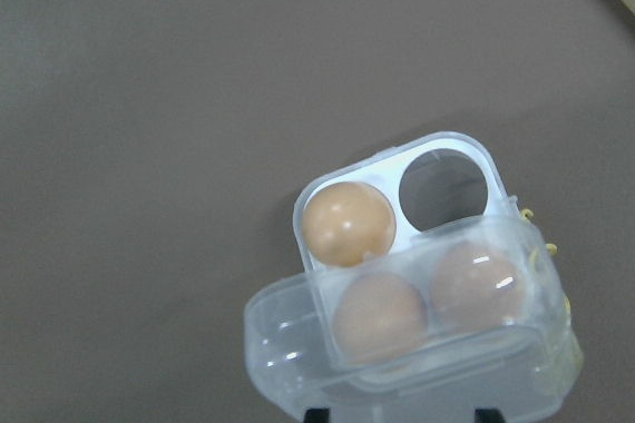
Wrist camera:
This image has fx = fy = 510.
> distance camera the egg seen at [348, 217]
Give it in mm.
That's 230 mm.
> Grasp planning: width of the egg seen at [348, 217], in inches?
Approximately 1.7 in.
